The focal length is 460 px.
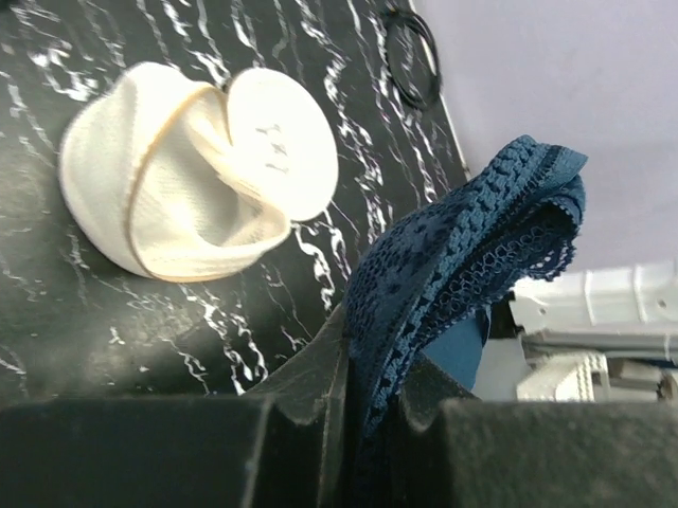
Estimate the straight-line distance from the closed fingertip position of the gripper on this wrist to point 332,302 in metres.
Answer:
0.389

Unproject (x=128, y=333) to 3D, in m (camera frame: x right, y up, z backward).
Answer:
(-0.168, -0.065, -0.381)

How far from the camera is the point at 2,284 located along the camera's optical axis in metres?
0.329

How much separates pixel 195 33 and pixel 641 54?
1.866 feet

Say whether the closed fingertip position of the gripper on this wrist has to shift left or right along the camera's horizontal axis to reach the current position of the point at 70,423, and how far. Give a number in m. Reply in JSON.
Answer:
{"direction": "left", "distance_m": 0.029}

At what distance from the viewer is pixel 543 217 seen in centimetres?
10.1

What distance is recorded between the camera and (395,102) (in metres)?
0.657

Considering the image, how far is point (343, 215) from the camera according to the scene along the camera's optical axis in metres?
0.563

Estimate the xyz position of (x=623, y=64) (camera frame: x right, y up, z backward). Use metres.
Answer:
(0.397, 0.266, -0.607)

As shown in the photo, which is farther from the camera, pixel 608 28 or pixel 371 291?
pixel 608 28

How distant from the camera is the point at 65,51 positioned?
1.212 feet

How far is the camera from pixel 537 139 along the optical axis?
28.68 inches

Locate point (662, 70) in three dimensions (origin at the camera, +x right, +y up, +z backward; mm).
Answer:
(437, 248, -581)

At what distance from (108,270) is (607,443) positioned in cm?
40.0

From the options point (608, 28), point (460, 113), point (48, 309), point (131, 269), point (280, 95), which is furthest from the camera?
point (460, 113)

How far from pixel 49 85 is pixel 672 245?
0.805m

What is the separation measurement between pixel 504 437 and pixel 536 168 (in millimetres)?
86

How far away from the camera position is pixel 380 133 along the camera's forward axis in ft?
2.058

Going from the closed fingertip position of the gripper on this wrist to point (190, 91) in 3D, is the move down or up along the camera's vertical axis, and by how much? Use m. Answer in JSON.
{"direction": "up", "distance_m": 0.123}

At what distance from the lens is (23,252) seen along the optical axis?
33.8 centimetres

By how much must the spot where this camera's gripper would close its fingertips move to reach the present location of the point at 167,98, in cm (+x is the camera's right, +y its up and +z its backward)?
(-11.5, 11.6, -14.5)

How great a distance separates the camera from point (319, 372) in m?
0.090

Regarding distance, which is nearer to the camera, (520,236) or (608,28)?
(520,236)

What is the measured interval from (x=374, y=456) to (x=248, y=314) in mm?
387

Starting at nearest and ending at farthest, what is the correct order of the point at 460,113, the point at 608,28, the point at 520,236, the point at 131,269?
1. the point at 520,236
2. the point at 131,269
3. the point at 608,28
4. the point at 460,113

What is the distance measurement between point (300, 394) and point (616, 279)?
1.628 feet

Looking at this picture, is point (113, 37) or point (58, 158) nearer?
point (58, 158)
